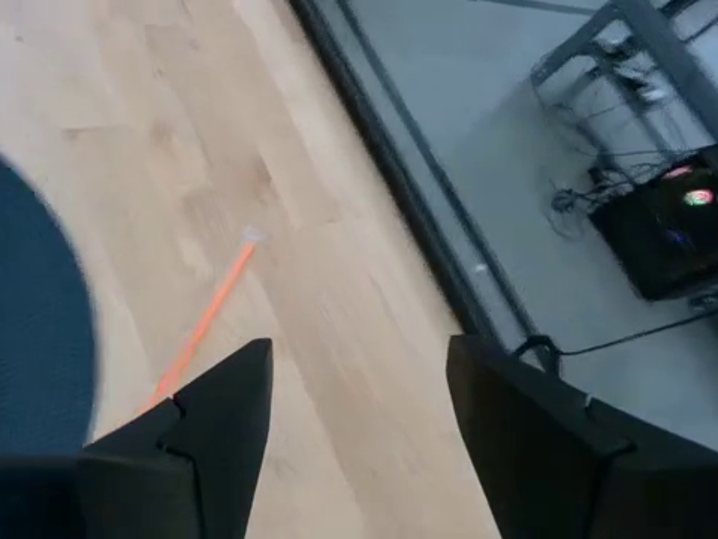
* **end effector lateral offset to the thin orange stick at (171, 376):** 4 inches to the left.
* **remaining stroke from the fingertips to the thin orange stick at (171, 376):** 6 inches.
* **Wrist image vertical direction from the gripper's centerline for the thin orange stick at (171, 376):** Down.
